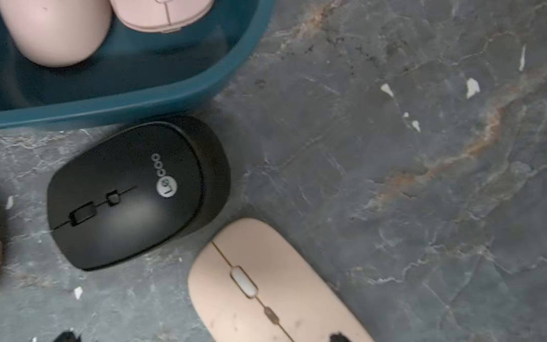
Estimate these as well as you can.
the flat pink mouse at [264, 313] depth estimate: 164 millimetres.
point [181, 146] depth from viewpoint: 159 millimetres.
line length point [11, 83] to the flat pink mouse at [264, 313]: 181 millimetres.
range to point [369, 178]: 204 millimetres.
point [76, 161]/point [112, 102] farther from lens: Point [76, 161].
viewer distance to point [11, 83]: 169 millimetres.
